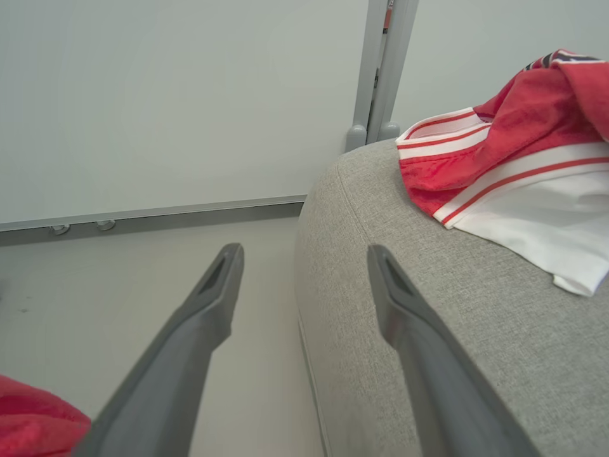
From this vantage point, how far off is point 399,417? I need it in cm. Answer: 18 centimeters
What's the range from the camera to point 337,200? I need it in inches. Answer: 12 inches
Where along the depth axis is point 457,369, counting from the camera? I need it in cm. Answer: 6 centimeters
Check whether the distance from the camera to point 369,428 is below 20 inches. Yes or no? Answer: yes
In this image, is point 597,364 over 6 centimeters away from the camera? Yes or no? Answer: yes
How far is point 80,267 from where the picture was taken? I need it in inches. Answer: 25 inches
